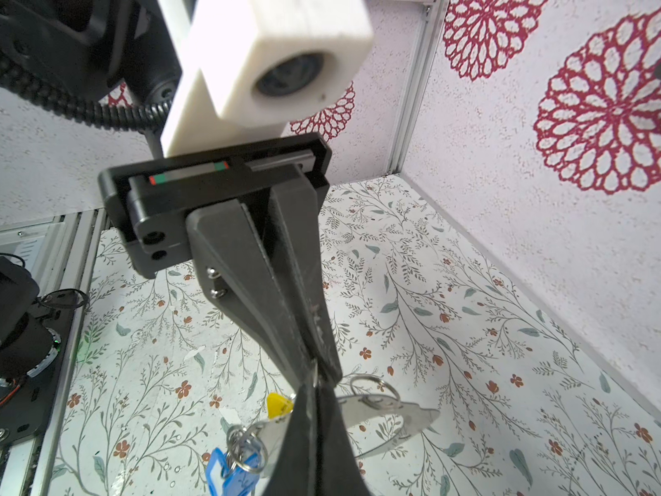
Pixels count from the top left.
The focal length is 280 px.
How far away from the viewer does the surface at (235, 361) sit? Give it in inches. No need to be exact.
15

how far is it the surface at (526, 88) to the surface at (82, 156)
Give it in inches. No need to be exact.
32

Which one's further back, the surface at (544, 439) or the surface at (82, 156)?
surface at (82, 156)

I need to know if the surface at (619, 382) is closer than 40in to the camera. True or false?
True.

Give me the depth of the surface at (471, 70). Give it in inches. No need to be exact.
22

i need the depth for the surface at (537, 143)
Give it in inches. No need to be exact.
19

